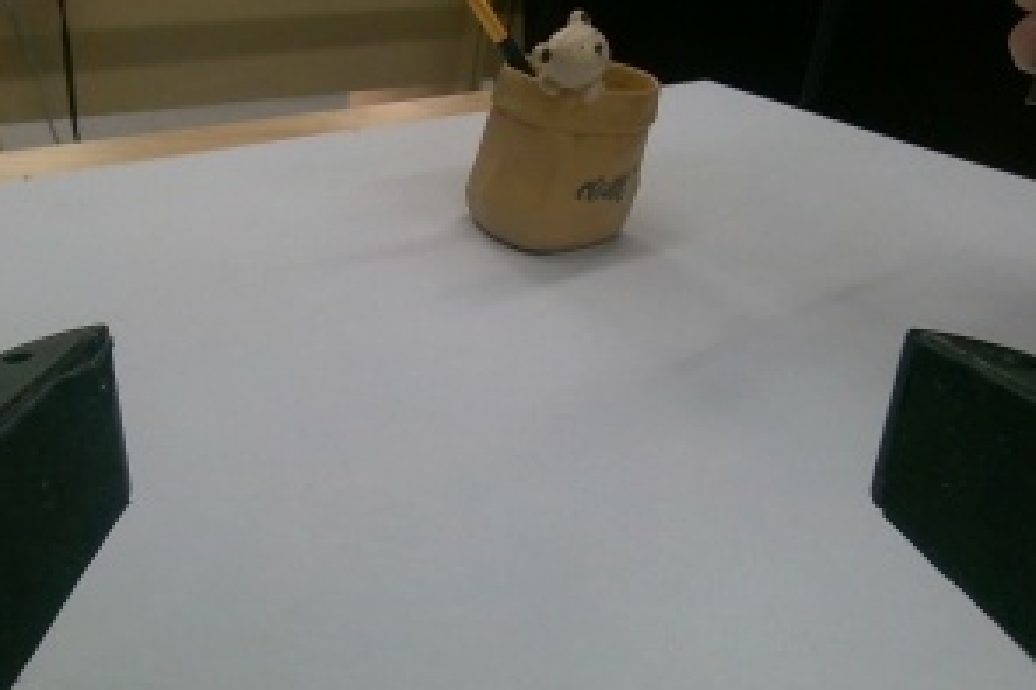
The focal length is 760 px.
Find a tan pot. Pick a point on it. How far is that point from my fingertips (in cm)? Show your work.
Where the fingertips would meet: pixel (484, 393), depth ≈ 11.4 cm
Tan pot: pixel (558, 169), depth ≈ 34.1 cm
Ahead = object depth - fingertip depth = 34.1 - 11.4 = 22.7 cm
Right of the fingertips ≈ 5.3 cm
Down from the fingertips ≈ -8.5 cm
Distance = √(ahead² + right² + down²) = √(22.7² + 5.3² + (-8.5)²) = 24.8 cm
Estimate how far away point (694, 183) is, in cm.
47.2
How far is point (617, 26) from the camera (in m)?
1.519
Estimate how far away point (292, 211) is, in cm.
38.0
